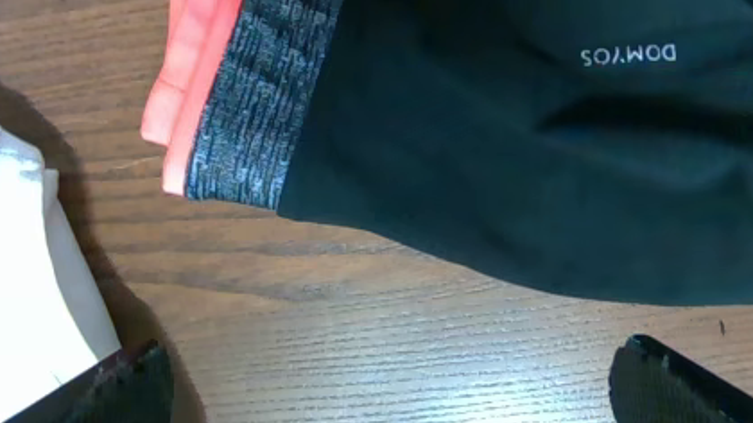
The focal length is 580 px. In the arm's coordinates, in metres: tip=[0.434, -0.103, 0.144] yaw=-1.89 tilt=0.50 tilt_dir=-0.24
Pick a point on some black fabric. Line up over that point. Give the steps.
Black fabric: pixel (718, 167)
Spot straight below the gripper: (405, 256)
Error right in the picture ≈ 0.124 m
Error up in the picture ≈ 0.039 m
Picture right, in the arm's axes = (cos(yaw), sin(yaw)) = (cos(-1.89), sin(-1.89)) = (-0.314, -0.949)
Picture up, in the arm's axes = (-sin(yaw), cos(yaw)) = (0.949, -0.314)
Move = error right × picture right + error up × picture up = 0.124 × (-0.314, -0.949) + 0.039 × (0.949, -0.314) = (-0.002, -0.130) m
Goal = tip + move = (0.434, -0.103) + (-0.002, -0.130) = (0.432, -0.233) m
Length of the move = √((-0.002)² + (-0.130)²) = 0.130 m
Lined up before moving (within 0.02 m)? 0.130 ≥ 0.02, so no
